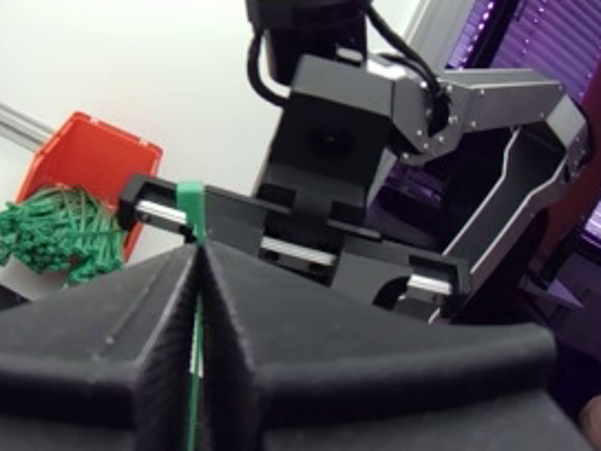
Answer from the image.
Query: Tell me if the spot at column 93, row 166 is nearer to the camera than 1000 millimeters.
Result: Yes
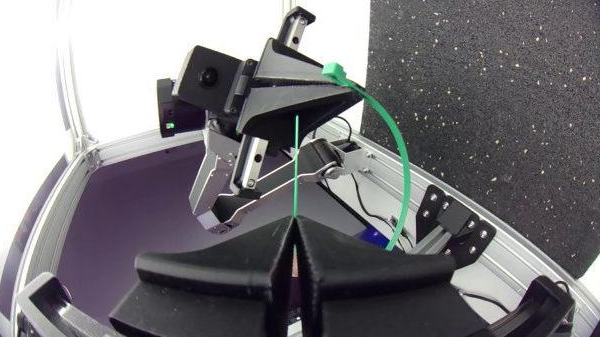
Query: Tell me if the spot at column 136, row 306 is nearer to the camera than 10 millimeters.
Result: No
